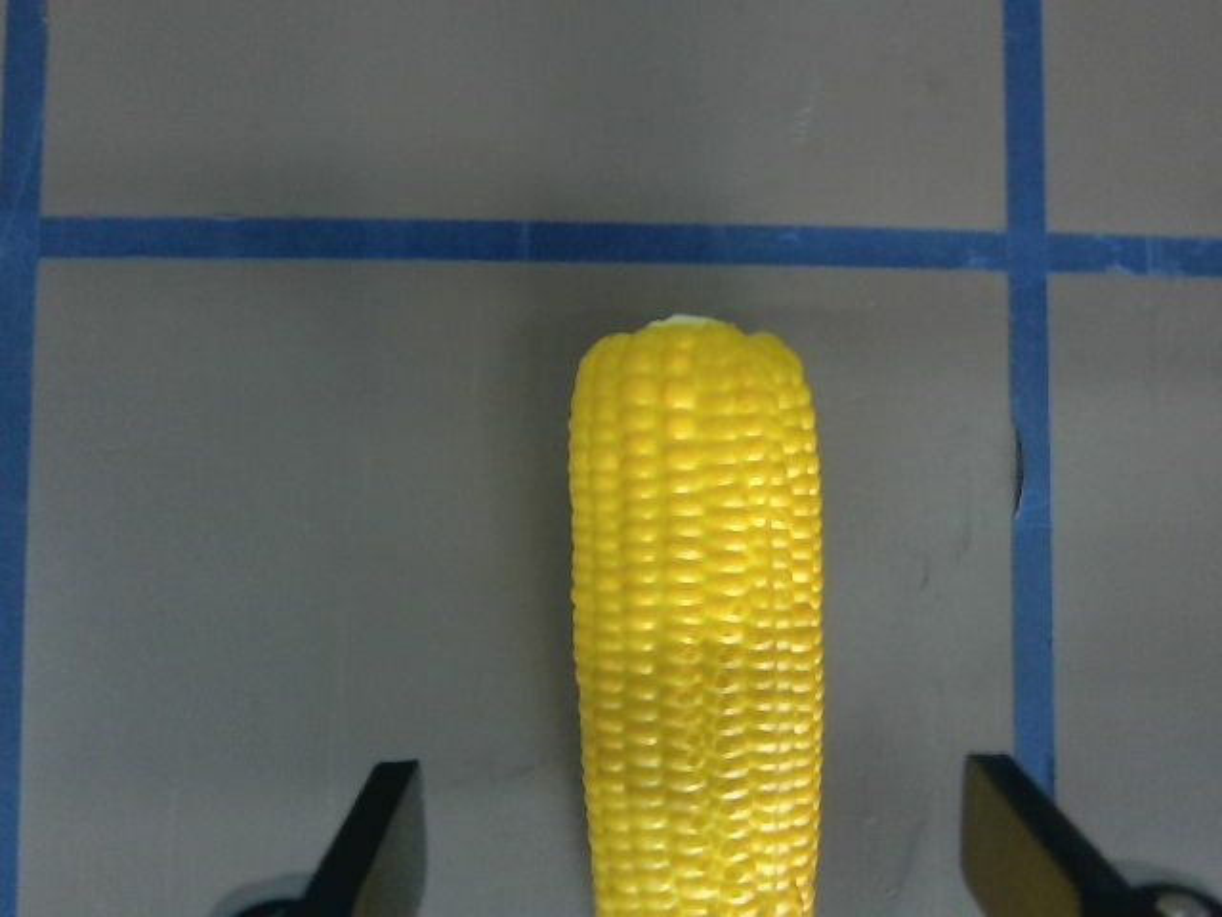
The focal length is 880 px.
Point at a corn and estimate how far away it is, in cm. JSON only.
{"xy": [694, 463], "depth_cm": 16.2}
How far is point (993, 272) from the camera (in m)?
0.21
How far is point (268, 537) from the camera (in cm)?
20.1
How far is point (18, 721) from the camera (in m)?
0.20
